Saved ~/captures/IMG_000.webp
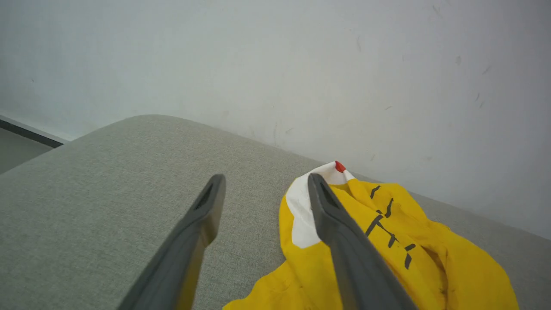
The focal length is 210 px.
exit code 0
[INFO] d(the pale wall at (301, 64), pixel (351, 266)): 49cm
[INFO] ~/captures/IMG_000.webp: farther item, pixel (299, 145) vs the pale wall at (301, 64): pixel (299, 145)
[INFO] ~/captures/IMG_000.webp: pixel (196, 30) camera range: 50cm
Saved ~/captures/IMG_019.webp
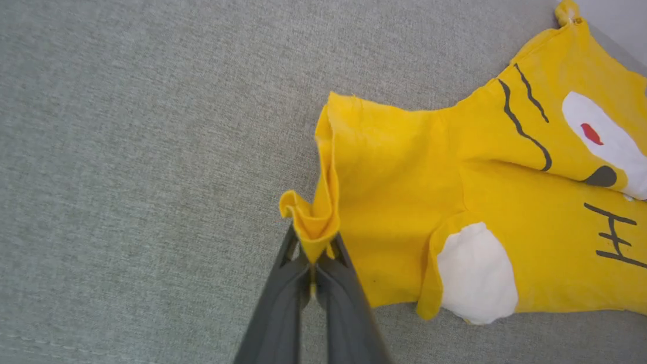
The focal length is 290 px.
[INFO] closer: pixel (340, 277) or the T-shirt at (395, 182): pixel (340, 277)
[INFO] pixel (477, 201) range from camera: 17cm
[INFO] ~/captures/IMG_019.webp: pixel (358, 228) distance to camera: 14cm
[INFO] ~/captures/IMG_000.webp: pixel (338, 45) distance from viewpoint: 45cm
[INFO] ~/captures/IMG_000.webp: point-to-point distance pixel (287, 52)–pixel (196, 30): 23cm
